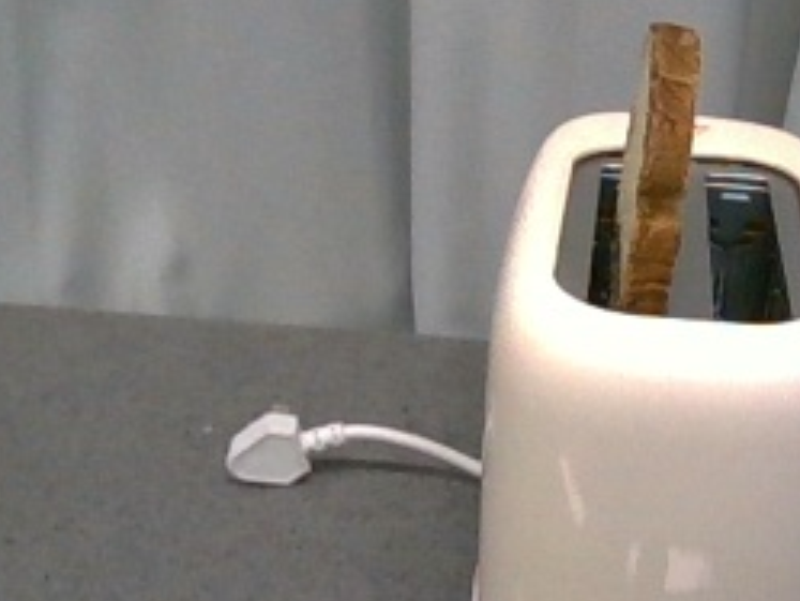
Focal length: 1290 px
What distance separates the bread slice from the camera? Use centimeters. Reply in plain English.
The bread slice appears at a camera distance of 39.2 cm.

